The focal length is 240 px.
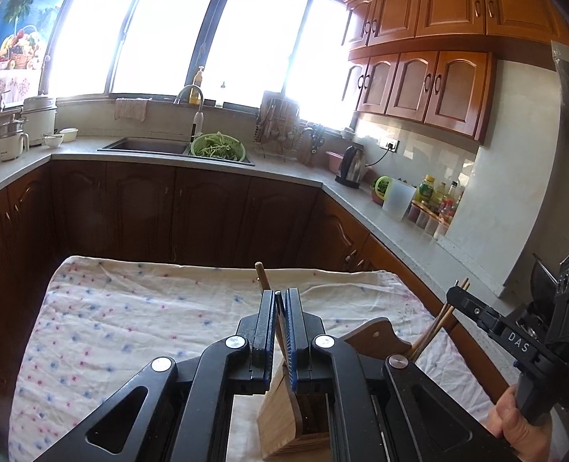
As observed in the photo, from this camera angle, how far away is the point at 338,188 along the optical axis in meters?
1.190

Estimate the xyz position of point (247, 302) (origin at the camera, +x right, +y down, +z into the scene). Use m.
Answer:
(-0.064, 0.123, 0.400)

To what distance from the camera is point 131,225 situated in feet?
3.356

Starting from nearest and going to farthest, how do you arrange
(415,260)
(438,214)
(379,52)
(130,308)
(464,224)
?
(130,308) < (415,260) < (464,224) < (438,214) < (379,52)

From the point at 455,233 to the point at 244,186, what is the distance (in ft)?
3.147

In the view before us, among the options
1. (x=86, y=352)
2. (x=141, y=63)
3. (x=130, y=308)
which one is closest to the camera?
(x=86, y=352)

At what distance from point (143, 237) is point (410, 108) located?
4.908 feet

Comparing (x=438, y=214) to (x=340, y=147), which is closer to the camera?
(x=438, y=214)

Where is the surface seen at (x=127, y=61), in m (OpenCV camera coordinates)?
(-1.123, -1.247, 1.135)

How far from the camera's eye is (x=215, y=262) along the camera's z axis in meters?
1.271

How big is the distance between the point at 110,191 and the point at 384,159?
5.471 ft

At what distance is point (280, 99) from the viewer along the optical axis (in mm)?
1311

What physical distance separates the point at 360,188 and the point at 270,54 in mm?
1194

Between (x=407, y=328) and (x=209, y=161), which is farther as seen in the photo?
(x=209, y=161)

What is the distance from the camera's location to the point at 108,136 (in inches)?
46.16

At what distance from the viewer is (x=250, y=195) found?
114.1 cm

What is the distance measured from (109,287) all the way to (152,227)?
0.829 m

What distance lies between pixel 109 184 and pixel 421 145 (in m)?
1.698

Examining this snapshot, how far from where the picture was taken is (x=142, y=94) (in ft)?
4.212

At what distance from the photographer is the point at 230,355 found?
70 millimetres

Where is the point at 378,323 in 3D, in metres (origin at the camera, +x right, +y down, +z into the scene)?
(0.078, 0.075, 0.176)

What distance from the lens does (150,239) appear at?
109.0 cm

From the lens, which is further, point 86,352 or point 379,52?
point 379,52
